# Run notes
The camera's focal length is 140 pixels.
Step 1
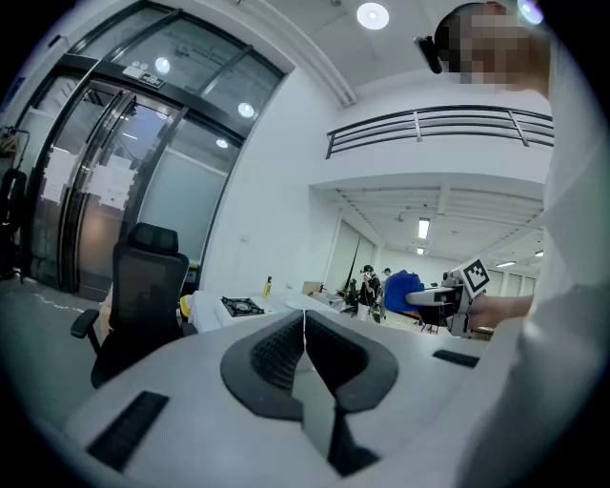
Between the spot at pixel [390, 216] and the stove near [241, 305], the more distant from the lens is the spot at pixel [390, 216].
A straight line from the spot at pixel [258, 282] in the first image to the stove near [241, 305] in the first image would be 1.17 meters long.
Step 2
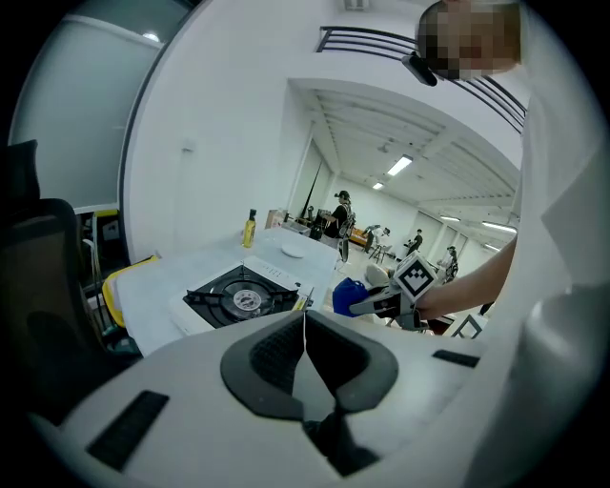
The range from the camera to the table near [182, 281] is 0.38 meters.
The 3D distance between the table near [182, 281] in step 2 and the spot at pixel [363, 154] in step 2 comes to 4.14 meters.
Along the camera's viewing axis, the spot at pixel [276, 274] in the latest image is 0.46 meters out.
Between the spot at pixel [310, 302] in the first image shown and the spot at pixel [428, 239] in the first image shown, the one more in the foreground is the spot at pixel [310, 302] in the first image shown.
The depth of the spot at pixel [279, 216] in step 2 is 0.89 meters.
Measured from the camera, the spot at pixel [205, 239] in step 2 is 1.20 meters away.
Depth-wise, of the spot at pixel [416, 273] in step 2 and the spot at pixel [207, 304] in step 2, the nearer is the spot at pixel [416, 273] in step 2.
